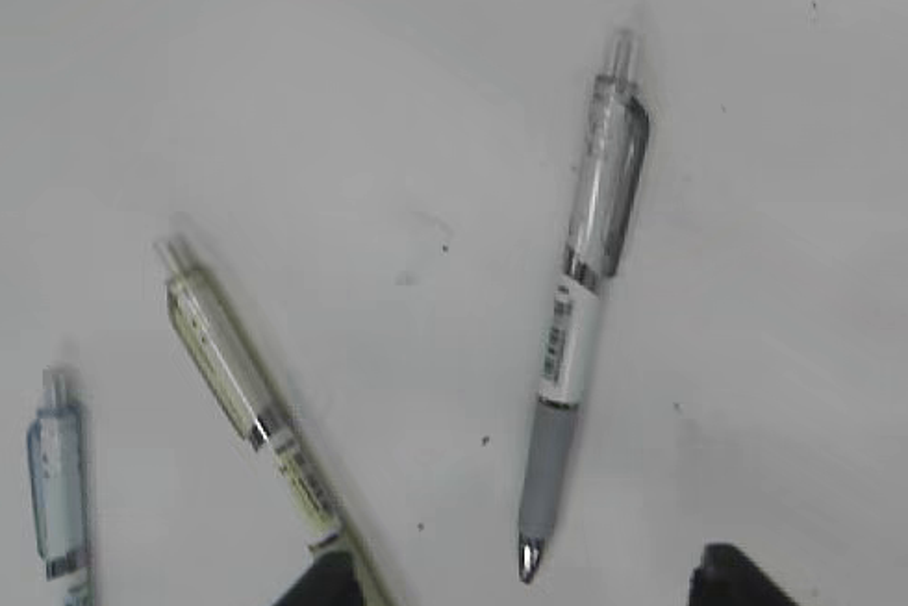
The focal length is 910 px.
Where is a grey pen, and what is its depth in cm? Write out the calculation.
Position in the image: (617, 132)
Opposite edges: (534, 574), (635, 33)
Size in the image = sqrt((635 - 534)^2 + (574 - 33)^2) = 550 px
Physical size ≈ 15.0 cm
Distance from the camera = focal length * physical size / size in the image = 910 * 15.0 / 550 = 24.8 cm
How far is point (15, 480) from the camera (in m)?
0.283
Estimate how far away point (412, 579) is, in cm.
27.6
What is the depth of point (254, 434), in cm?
25.8
